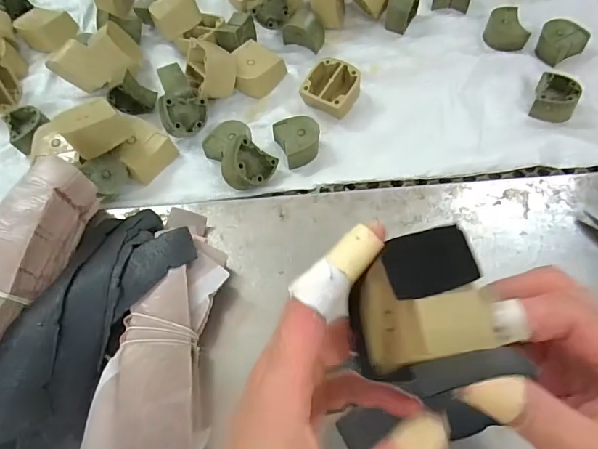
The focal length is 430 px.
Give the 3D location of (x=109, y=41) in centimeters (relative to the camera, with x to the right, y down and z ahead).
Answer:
(-20.4, -19.6, 45.9)

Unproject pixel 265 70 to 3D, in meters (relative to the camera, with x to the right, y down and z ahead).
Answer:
(-0.036, -0.167, 0.460)

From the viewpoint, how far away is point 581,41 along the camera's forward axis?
1.532 ft

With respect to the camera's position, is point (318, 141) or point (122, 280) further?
point (318, 141)

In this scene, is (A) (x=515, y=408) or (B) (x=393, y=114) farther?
(B) (x=393, y=114)

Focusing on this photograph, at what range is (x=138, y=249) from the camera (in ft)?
1.092

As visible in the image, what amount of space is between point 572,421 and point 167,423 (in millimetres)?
229

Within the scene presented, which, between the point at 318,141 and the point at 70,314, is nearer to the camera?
the point at 70,314

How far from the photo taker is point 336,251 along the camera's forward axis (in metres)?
0.169

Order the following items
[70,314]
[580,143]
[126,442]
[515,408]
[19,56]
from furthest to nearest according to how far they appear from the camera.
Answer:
1. [19,56]
2. [580,143]
3. [70,314]
4. [126,442]
5. [515,408]

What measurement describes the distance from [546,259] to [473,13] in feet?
1.122

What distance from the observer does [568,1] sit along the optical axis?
509 mm

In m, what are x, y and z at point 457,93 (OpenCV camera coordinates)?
(0.174, -0.143, 0.463)

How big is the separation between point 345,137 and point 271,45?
167mm

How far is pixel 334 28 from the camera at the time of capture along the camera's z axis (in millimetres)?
519

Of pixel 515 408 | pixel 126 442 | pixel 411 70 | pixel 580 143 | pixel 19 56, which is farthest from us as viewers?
pixel 19 56

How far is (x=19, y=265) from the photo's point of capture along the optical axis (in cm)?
29.8

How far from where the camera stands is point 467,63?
0.479m

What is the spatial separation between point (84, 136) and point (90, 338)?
0.186 meters

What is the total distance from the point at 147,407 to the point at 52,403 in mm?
67

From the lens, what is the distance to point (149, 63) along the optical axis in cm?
51.7

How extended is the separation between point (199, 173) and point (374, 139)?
183 millimetres

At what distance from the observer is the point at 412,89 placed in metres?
0.468
